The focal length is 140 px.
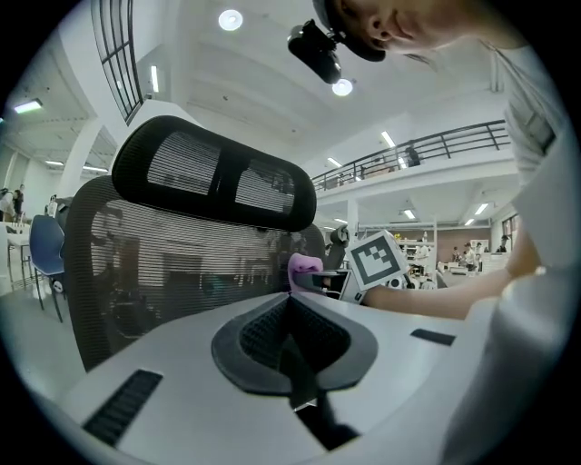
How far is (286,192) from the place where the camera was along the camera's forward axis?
269 mm

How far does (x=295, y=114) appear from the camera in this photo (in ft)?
14.455

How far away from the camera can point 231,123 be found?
4898mm

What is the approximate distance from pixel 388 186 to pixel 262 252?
3638mm

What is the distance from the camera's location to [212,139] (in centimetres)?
19.9

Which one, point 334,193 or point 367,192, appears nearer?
point 367,192

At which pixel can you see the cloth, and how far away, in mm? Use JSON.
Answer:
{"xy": [302, 269], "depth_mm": 253}

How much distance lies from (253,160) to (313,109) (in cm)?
581.8

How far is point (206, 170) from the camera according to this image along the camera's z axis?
196mm

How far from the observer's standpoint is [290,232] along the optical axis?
298 millimetres

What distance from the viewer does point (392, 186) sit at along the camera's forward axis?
2.690 meters

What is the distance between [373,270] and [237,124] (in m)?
7.113

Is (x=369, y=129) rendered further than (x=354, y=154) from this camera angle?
No

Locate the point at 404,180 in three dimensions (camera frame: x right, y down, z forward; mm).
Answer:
(2603, -1100, 2461)

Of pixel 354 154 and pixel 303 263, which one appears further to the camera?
pixel 354 154

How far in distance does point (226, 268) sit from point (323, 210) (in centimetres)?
531.1

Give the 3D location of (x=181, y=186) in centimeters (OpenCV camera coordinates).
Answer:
(-16.6, -6.5, 17.2)

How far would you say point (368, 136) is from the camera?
4.299 meters
